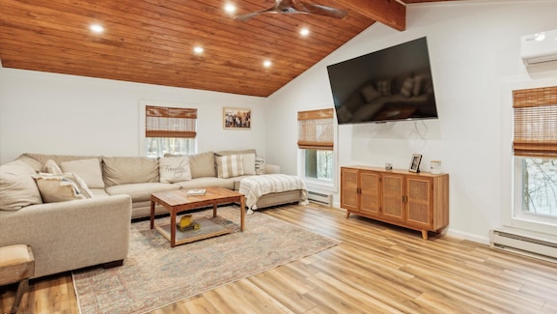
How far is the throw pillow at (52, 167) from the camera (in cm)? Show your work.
Edges: (42, 170), (61, 170)
Actual size ~ 22.1 cm
Size in pixels = 61 - 42 = 19 px
Focal length ~ 310 px
Depth = focal length * actual size / size in pixels = 310 * 22.1 / 19 = 360.6 cm
